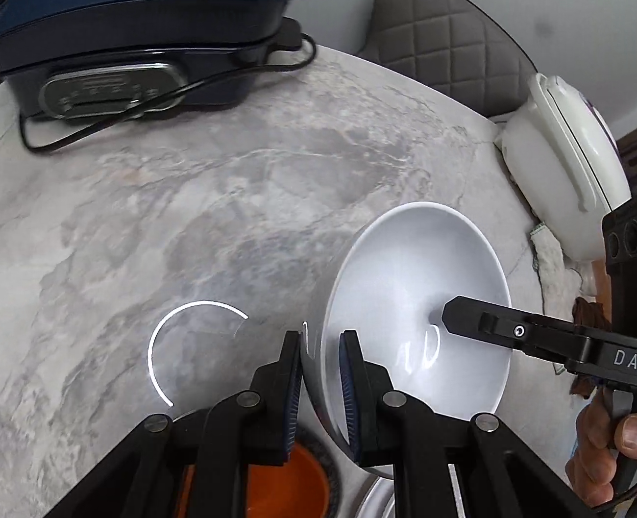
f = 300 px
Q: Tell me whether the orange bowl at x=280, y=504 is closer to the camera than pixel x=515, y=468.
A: No.
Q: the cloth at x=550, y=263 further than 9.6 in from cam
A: Yes.
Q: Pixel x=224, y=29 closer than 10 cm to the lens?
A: No.
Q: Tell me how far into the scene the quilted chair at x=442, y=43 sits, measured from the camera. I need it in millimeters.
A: ~568 mm.
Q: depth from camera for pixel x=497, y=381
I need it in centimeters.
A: ~13.3 cm.
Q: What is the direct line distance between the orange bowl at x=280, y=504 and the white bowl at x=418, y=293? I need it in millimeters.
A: ~202 mm.
